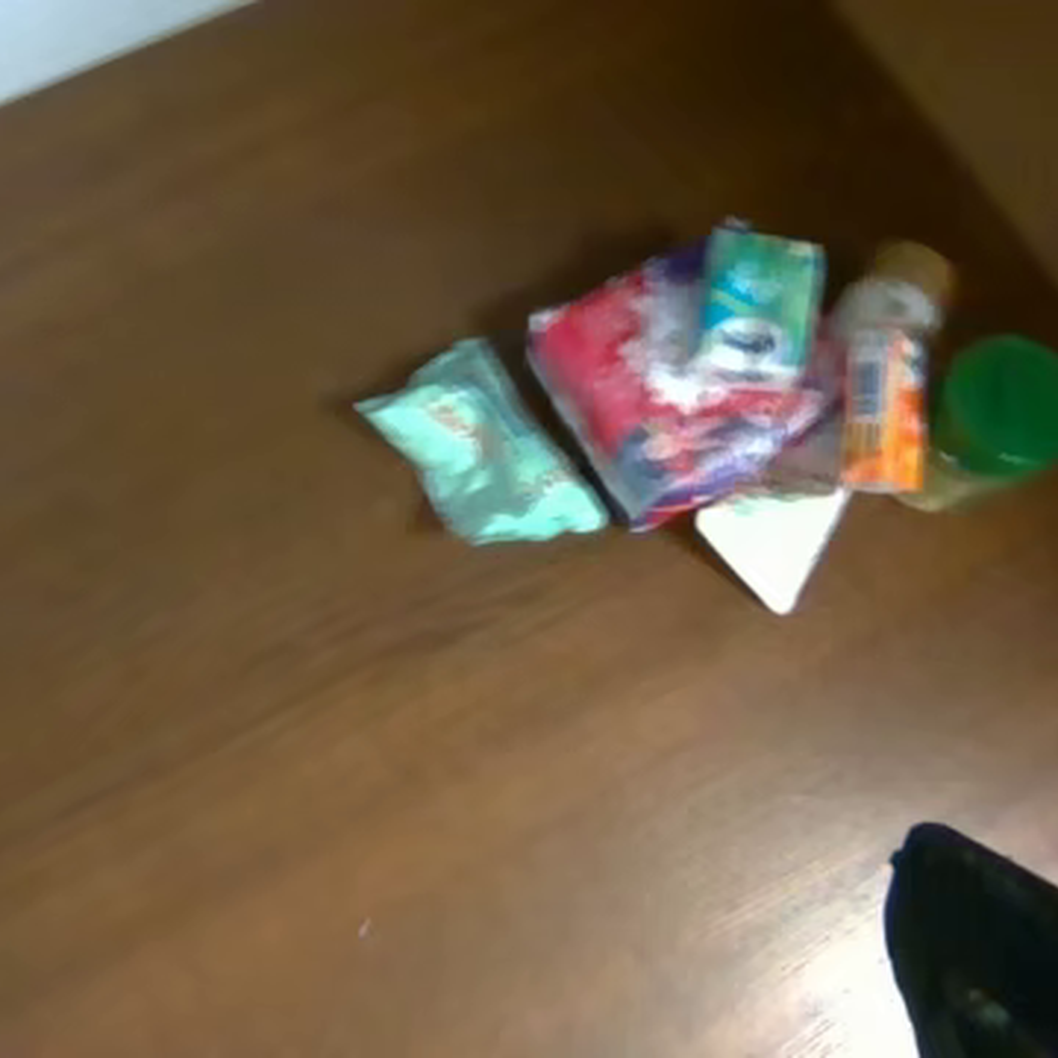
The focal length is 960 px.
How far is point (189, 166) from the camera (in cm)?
59.0
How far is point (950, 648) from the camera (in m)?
0.509
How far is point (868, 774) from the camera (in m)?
0.489
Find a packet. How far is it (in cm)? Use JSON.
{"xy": [506, 489], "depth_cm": 48.9}
